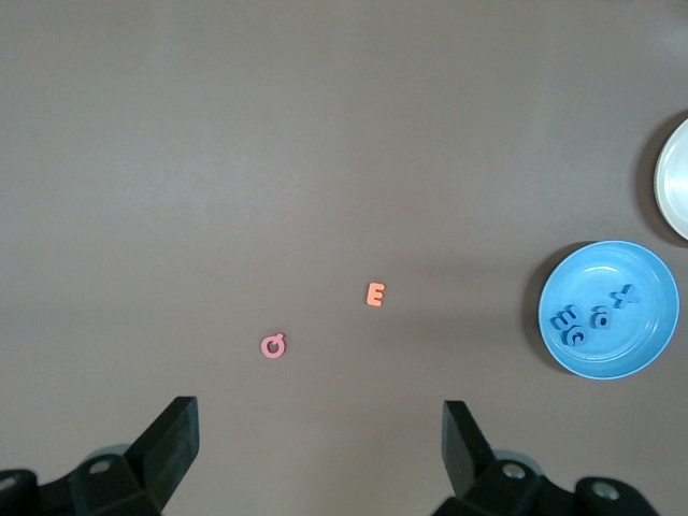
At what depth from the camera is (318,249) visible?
1.922 feet

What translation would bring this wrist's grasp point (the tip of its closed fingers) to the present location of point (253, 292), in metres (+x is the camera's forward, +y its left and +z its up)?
(0.427, 0.123, 0.019)

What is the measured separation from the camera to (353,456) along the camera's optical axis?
0.620 m

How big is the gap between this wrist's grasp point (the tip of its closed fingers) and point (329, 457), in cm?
51.0

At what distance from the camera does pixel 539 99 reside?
1.862 feet

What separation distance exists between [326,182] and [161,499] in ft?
1.609

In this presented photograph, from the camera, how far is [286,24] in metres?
0.552

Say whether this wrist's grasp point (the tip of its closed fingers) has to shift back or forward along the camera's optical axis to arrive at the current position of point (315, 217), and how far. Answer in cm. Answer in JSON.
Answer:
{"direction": "forward", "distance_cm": 41.7}

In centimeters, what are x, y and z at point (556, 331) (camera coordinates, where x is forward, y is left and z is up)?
(59.4, -29.9, -9.9)

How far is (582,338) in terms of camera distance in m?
0.593

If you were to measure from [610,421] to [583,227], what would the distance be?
0.297m

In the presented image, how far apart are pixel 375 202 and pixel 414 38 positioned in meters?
0.226

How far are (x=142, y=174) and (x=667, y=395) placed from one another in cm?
82.4

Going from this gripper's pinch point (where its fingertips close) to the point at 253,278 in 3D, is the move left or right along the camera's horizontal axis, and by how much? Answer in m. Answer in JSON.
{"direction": "left", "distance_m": 0.123}

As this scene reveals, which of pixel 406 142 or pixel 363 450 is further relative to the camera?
pixel 363 450

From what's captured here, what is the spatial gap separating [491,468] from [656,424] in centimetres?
69.3

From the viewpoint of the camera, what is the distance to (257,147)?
1.868ft

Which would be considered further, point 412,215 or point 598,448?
point 598,448

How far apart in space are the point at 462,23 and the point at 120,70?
0.464 metres

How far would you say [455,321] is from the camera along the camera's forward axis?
599mm

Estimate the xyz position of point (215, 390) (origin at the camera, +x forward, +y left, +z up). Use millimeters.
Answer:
(606, 192, -187)

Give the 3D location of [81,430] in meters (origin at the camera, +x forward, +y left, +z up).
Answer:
(0.610, 0.393, -0.248)

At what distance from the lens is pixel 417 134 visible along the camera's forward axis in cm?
57.1

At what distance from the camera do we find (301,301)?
1.947 ft
